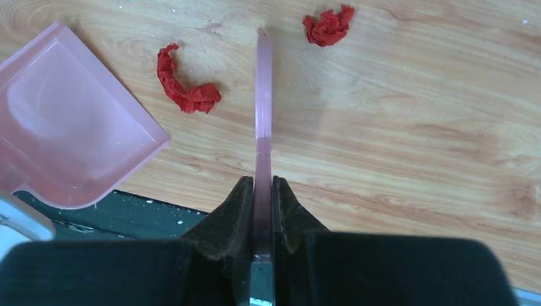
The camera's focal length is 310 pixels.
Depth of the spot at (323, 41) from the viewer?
I'd say 25.6 cm.
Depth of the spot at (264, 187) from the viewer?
I'd say 12.2 cm.
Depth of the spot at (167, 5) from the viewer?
I'd say 26.3 cm.
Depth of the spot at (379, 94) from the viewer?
I'd say 28.7 cm.
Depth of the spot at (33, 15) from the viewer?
I'd say 27.3 cm.
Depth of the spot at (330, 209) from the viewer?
I'd say 34.7 cm.
